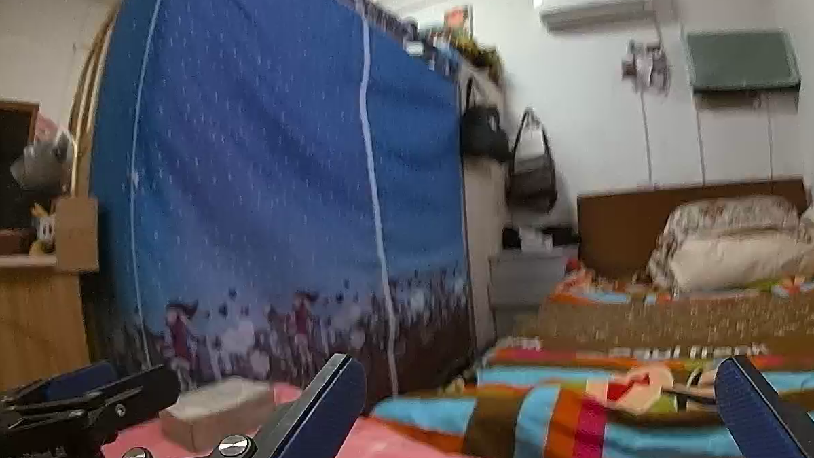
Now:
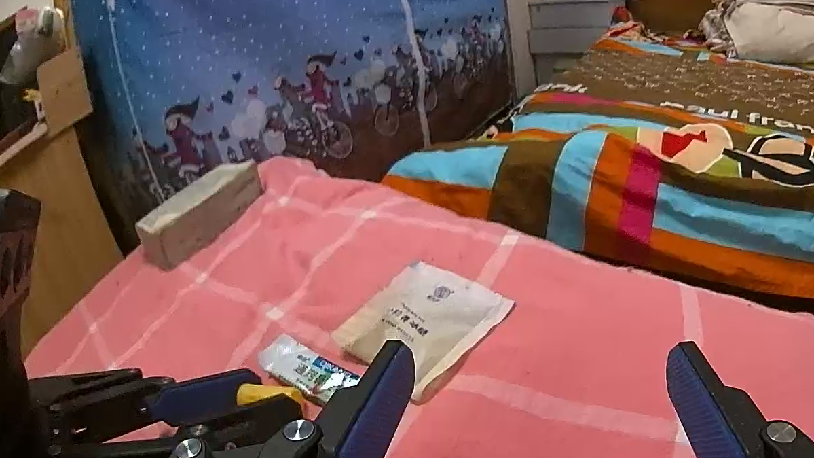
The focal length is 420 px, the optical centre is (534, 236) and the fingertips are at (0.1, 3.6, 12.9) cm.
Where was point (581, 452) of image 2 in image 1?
out of view
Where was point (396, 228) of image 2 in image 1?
out of view
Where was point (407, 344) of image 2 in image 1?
out of view
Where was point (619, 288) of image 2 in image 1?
out of view
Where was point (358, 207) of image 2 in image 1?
[367, 440]
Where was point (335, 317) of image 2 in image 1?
out of view
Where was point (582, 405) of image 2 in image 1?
out of view
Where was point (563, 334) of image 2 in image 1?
out of view
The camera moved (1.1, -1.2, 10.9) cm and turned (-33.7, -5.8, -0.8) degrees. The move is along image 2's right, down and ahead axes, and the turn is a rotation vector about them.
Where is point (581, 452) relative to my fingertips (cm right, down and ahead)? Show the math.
Same point in image 1: out of view, so can't triangulate
Depth ≈ 13.4 cm
Right of the camera ≈ 1.7 cm
Down from the camera ≈ 7.7 cm
Offset = (right, down, depth) − fingertips = (1.7, 7.7, 13.4) − (0.1, 3.6, 12.9) = (1.6, 4.1, 0.5) cm
Is that point where the fingertips would close? no
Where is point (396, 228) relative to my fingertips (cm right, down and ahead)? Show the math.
Same point in image 1: out of view, so can't triangulate
Depth ≈ 25.8 cm
Right of the camera ≈ -8.9 cm
Down from the camera ≈ -0.5 cm
Offset = (right, down, depth) − fingertips = (-8.9, -0.5, 25.8) − (0.1, 3.6, 12.9) = (-9.0, -4.1, 12.9) cm
Is that point where the fingertips would close? no
